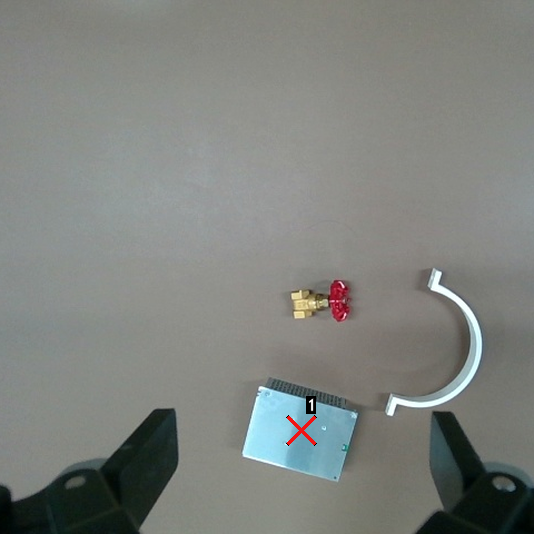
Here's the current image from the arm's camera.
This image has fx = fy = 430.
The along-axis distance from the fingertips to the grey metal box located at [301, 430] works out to 37.0 cm.
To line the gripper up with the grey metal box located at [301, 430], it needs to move 2.7 cm left.
